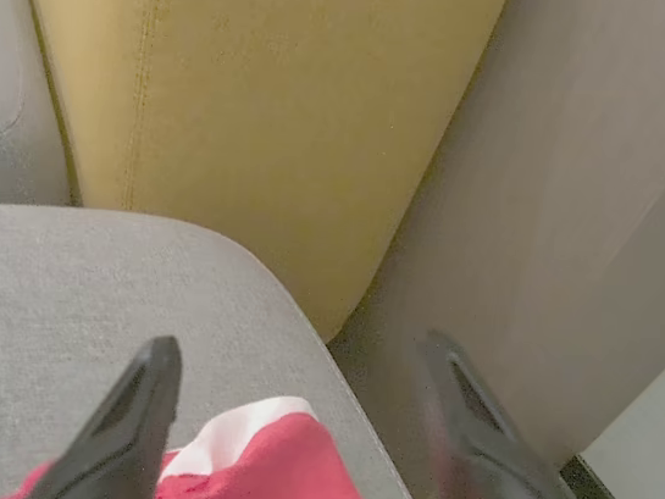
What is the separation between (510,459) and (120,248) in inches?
12.07

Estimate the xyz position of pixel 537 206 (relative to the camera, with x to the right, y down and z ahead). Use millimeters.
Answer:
(168, -34, 515)

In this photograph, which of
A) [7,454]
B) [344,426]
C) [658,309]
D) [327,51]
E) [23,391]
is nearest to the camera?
[7,454]

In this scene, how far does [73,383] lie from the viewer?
0.810 feet

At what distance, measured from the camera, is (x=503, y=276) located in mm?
545

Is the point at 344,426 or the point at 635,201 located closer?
the point at 344,426

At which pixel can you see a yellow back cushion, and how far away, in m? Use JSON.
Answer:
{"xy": [265, 0], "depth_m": 0.407}

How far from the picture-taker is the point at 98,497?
7.1 centimetres

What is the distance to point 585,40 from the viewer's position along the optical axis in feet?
1.549

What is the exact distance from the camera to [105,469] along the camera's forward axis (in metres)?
0.074

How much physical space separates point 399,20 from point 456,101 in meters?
0.098

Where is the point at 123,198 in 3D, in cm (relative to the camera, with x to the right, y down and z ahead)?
(-16.8, -4.1, 47.9)

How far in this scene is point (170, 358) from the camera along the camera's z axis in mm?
99

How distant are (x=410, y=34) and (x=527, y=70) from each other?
4.57 inches

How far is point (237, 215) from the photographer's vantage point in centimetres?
49.9

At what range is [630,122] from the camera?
1.461 feet

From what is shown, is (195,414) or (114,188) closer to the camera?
(195,414)

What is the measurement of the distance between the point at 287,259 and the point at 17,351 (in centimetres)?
32.0
